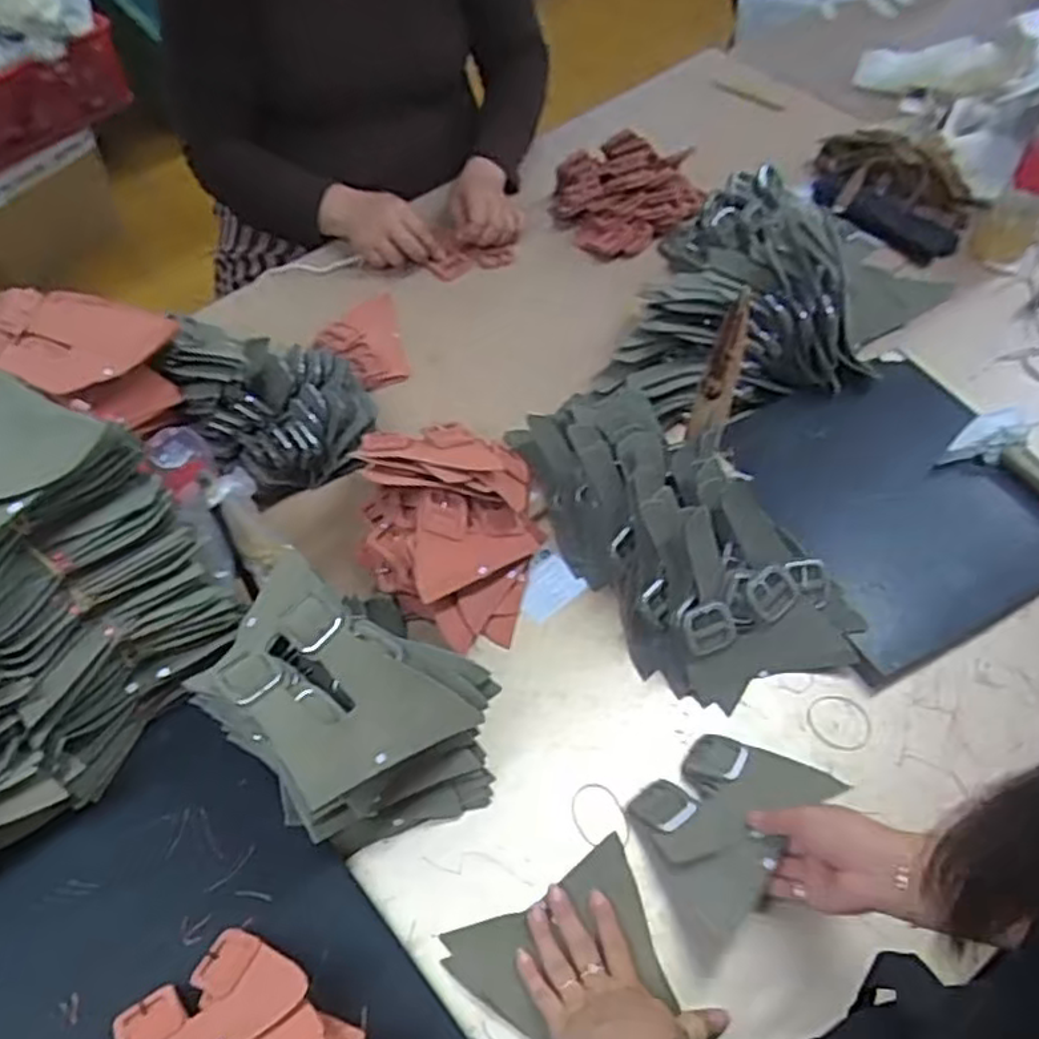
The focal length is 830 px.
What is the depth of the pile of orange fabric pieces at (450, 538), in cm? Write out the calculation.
Opposite edges: (460, 426), (460, 653)
True size ≈ 22.3 cm
Apparent size = 653 - 426 = 227 px
Depth = focal length * true size / apparent size = 830 * 22.3 / 227 = 81.5 cm
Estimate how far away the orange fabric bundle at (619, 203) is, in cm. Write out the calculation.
Opposite edges: (552, 216), (689, 152)
True size ≈ 19.6 cm
Apparent size = sqrt((689 - 552)^2 + (216 - 152)^2) = 151 px
Depth = focal length * true size / apparent size = 830 * 19.6 / 151 = 107.7 cm
